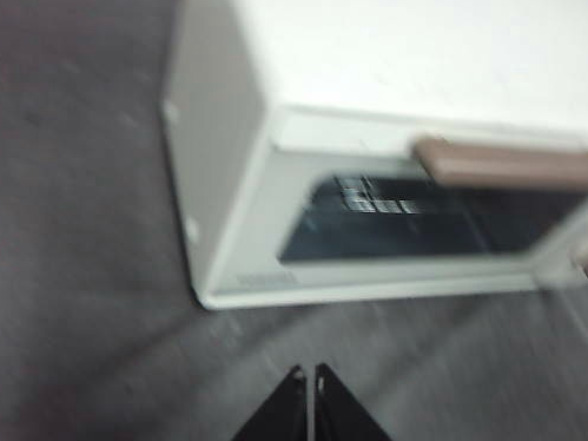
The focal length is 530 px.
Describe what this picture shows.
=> A blurry view of a white, box-shaped appliance with a dark window and a brown bar on its front, resting on a dark grey surface, with black gripper tips at the bottom edge.
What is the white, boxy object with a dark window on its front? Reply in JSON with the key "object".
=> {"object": "toy oven or microwave"}
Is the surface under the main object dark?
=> Yes, the surface is dark grey.
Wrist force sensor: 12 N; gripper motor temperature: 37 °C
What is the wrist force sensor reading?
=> The wrist force sensor reads 12 N.
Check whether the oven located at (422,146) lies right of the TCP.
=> Yes.
